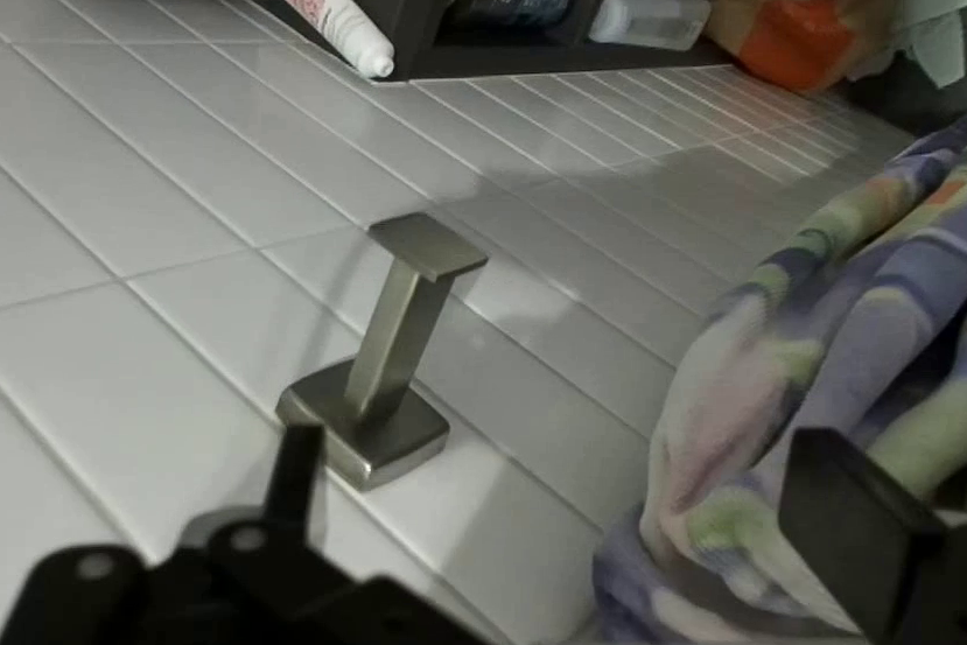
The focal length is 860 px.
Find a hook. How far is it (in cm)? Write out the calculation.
Location: (400, 345)
Edges: (335, 470), (460, 236)
Size in pixels = sqrt((460 - 335)**2 + (470 - 236)**2) = 265 px
Actual size ~ 9.5 cm
Distance = focal length * actual size / size in pixels = 860 * 9.5 / 265 = 30.8 cm
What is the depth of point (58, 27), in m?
0.549
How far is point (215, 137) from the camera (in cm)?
49.8
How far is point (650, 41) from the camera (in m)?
0.953
